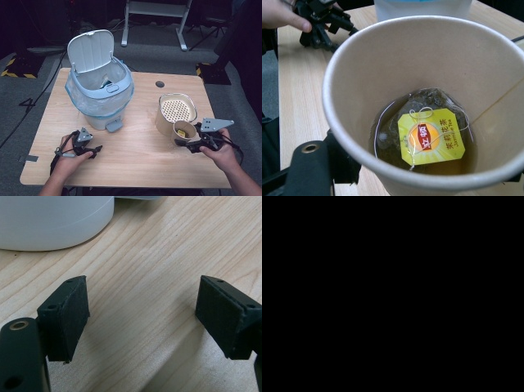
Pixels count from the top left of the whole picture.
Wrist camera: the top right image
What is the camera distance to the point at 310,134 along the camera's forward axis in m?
0.265

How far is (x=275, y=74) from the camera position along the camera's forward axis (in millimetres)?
1477

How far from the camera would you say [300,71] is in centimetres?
36.8

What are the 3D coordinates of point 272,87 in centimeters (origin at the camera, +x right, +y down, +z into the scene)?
(-89.8, -8.3, 137.9)

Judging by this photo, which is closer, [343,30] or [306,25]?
[306,25]

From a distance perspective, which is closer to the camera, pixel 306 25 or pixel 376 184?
pixel 376 184

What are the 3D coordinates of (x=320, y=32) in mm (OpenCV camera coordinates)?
(-139, -127, 351)

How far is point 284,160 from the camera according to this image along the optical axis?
0.791 ft

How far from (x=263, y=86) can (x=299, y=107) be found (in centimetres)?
136.1

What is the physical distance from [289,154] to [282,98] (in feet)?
0.391

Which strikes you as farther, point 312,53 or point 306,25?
point 312,53

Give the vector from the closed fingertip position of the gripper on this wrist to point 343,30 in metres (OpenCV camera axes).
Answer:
(-0.146, -0.186, 0.368)

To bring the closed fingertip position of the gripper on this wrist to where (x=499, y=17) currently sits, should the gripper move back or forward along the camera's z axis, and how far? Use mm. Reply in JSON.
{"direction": "forward", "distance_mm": 367}

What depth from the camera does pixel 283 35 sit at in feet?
1.557

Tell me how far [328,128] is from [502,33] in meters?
0.447

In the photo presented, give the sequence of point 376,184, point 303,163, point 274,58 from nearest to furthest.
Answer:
1. point 303,163
2. point 376,184
3. point 274,58

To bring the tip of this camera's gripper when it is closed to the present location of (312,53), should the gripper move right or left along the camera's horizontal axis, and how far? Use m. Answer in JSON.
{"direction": "left", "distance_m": 0.196}

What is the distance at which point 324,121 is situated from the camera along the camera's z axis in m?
0.278

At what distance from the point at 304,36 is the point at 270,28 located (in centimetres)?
6.2

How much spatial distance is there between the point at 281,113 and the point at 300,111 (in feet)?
0.105

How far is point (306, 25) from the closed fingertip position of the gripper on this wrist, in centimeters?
32.2

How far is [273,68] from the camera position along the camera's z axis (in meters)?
1.532

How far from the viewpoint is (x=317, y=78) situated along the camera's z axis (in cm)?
34.9

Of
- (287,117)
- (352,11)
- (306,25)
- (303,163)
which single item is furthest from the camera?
(352,11)

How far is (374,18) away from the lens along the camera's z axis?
0.516m

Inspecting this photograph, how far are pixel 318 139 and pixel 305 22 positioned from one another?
0.224 meters

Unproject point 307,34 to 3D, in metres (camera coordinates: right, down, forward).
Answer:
(-0.186, -0.139, 0.399)
